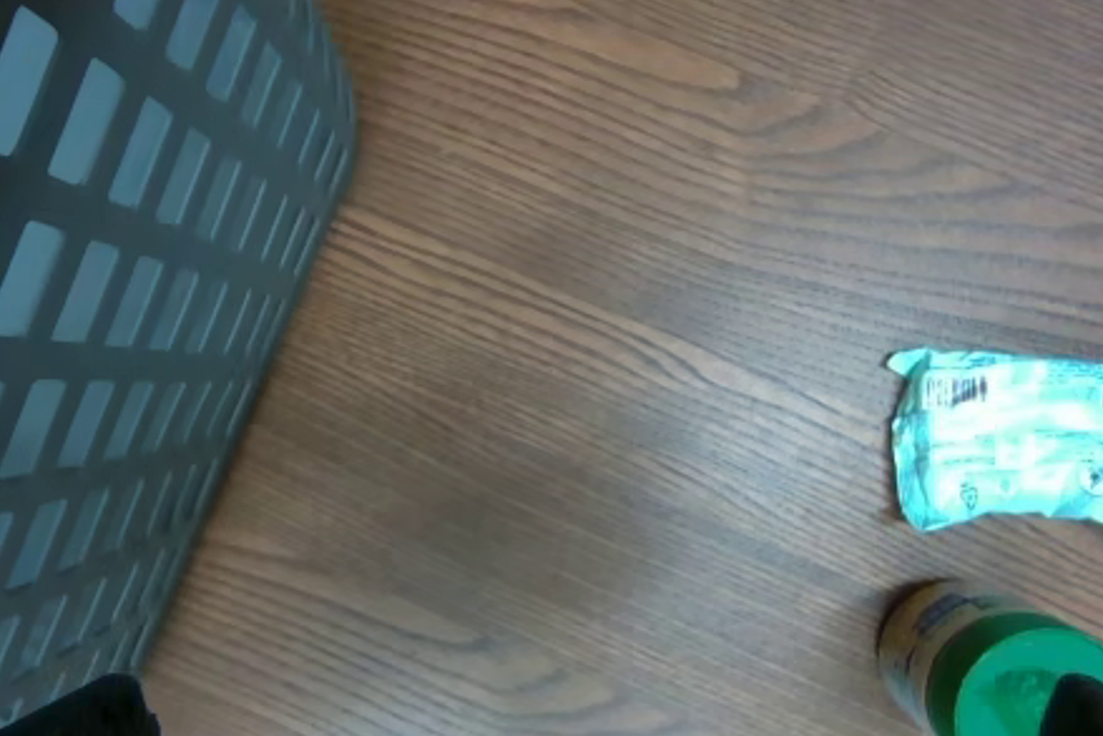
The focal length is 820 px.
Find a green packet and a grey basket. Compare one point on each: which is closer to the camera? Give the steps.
Green packet: at (1031, 435), depth ≈ 33.8 cm
Grey basket: at (8, 373), depth ≈ 18.1 cm
Depths: 18.1 < 33.8
Closer to the camera: grey basket
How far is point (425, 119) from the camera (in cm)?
38.1
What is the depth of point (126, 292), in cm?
21.6
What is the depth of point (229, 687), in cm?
39.8
